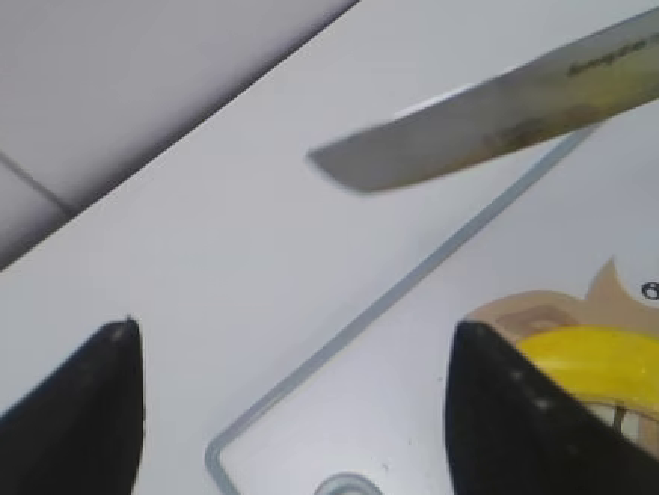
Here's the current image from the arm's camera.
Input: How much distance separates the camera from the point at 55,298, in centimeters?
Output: around 48.2 cm
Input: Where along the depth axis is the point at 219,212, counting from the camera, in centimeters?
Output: around 47.7 cm
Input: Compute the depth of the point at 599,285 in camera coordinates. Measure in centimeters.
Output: around 40.0 cm
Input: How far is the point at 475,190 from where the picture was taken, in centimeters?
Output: around 43.9 cm
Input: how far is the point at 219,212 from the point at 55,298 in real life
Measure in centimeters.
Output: around 12.3 cm
